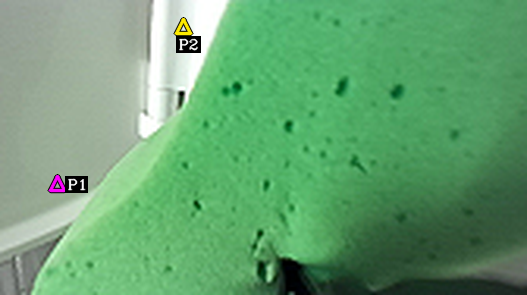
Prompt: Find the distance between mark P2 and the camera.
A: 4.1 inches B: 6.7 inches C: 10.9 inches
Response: B

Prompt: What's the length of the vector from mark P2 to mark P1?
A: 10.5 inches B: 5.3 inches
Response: B

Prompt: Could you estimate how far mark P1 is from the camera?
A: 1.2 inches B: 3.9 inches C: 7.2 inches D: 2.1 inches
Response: C

